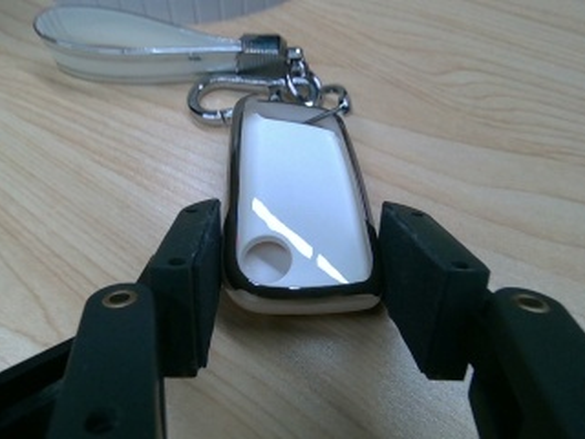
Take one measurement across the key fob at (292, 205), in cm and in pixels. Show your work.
True size ≈ 3.4 cm
Edge pixels: (229, 205), (368, 205)
Size in pixels = 368 - 229 = 139 px
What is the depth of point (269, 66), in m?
0.140
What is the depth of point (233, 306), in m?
0.107
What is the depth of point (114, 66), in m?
0.147
